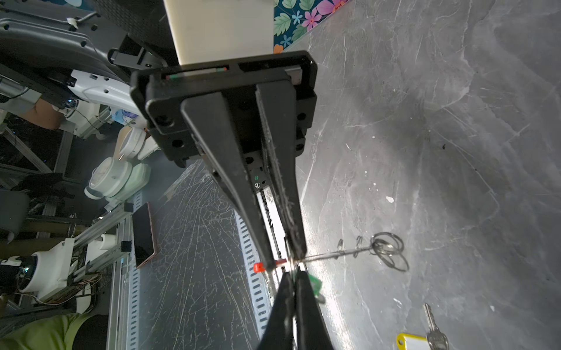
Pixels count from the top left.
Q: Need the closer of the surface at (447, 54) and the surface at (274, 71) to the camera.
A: surface at (274, 71)
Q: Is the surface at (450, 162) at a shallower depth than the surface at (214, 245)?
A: yes
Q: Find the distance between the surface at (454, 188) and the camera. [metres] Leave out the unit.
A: 0.315
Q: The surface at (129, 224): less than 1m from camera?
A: yes
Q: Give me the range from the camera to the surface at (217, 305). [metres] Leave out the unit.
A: 0.414
